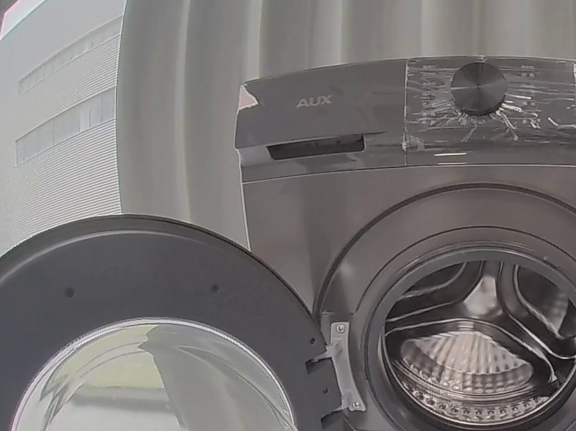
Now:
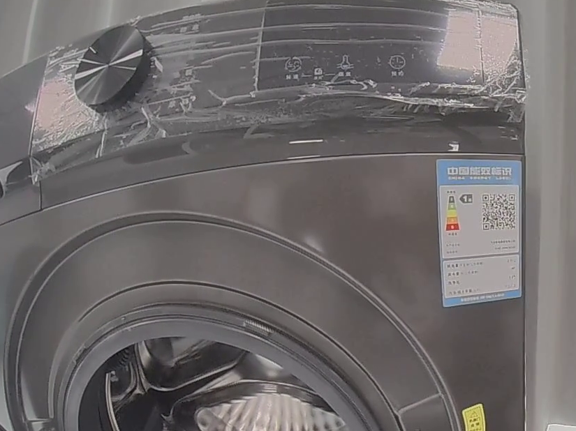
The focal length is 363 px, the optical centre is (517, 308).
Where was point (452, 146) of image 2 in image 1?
out of view
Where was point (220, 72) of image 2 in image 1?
[554, 108]
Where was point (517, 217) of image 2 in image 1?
out of view
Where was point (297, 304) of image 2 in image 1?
out of view
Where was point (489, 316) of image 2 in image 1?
out of view
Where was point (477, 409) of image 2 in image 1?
out of view
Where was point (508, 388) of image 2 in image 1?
out of view
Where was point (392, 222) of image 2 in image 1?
out of view
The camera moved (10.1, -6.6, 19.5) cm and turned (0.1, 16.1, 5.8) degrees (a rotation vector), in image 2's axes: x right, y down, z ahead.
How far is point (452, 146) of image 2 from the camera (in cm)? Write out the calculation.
Same point in image 1: out of view, so can't triangulate
Depth by eye ≈ 24.0 cm
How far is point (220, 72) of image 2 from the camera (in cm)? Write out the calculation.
Same point in image 1: (554, 108)
Lens distortion: too large to triangulate
Depth by eye ≈ 16.2 cm
